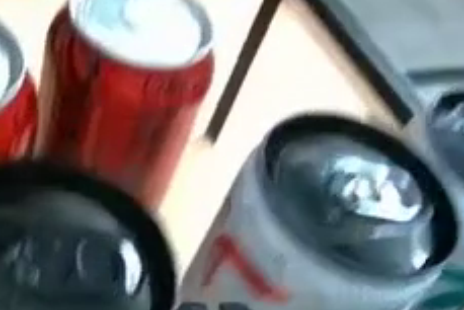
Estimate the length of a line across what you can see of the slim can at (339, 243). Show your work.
Real size ≈ 5.2 cm
Endpoints: (231, 187), (427, 289)
Apparent size = √((427 - 231)² + (289 - 187)²) = 221 px
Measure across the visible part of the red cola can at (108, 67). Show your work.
Real size ≈ 6.0 cm
Endpoints: (46, 40), (198, 108)
Apparent size = √((198 - 46)² + (108 - 40)²) = 167 px
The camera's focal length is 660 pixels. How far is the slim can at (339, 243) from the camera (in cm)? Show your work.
Depth = focal length × real size / apparent size = 660 × 5.2 / 221 = 15.5 cm
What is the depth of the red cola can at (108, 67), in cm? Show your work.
Depth = focal length × real size / apparent size = 660 × 6.0 / 167 = 23.7 cm
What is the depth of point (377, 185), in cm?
16.7
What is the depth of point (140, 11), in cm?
23.8
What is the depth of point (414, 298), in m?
0.157
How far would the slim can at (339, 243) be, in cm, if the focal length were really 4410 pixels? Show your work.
Depth = focal length × real size / apparent size = 4410 × 5.2 / 221 = 103.8 cm
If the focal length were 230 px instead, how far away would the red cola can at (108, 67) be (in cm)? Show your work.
Depth = focal length × real size / apparent size = 230 × 6.0 / 167 = 8.3 cm
